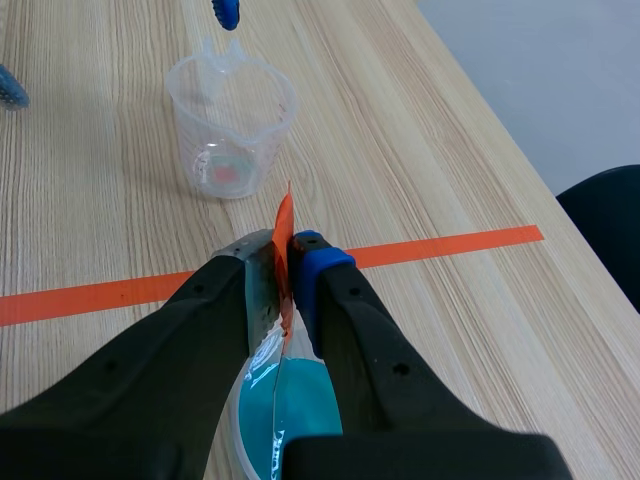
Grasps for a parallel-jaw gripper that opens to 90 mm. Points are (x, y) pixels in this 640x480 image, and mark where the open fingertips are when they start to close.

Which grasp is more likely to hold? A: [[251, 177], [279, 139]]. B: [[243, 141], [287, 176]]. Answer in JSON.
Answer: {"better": "B", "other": "off_balance"}

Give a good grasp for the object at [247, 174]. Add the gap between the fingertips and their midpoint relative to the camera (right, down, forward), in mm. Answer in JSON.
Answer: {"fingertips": [[134, 129], [215, 113]], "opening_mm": 61, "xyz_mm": [-111, -87, 289]}

